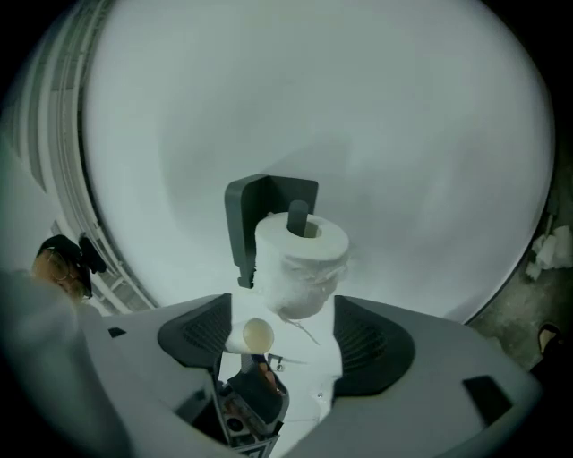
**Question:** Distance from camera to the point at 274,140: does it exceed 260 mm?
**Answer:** no

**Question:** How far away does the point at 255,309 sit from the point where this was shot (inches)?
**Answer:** 16.3 in

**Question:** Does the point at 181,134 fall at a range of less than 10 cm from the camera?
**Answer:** no

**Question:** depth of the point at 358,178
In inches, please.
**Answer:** 6.8 in

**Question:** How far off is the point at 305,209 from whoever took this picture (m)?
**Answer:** 0.135 m

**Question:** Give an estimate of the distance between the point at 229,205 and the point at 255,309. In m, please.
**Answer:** 0.415 m

